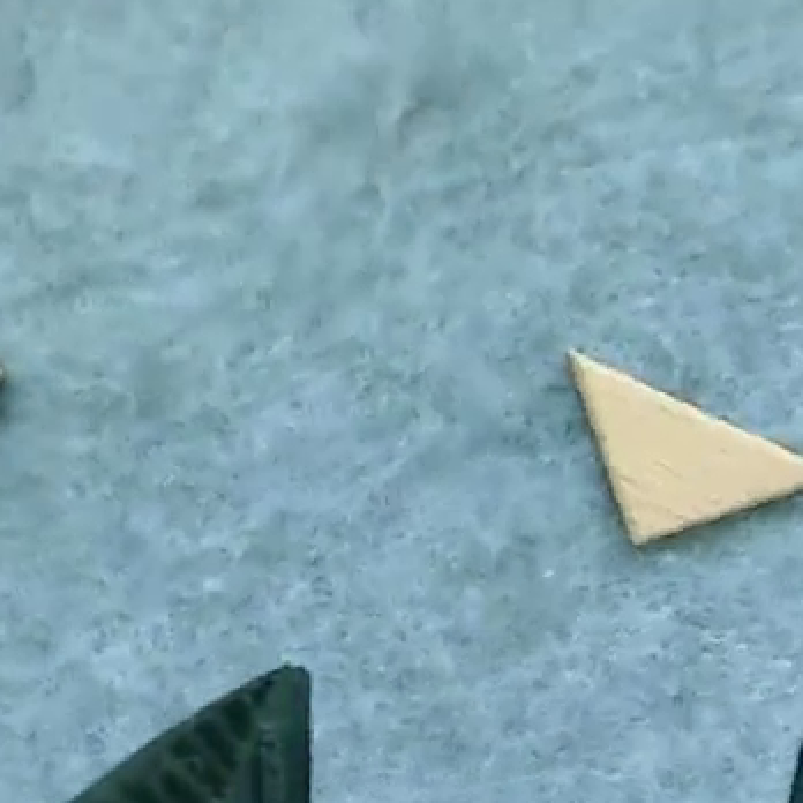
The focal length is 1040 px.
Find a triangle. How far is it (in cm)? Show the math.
Pixel: (681, 458)
Opposite edges: (640, 543), (701, 411)
Size in the image = √((701 − 640)² + (543 − 411)²) = 145 px
True size ≈ 2.4 cm
Depth = focal length × true size / size in the image = 1040 × 2.4 / 145 = 17.2 cm
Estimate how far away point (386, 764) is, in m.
0.191
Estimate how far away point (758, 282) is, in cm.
17.4
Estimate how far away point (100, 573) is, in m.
0.189
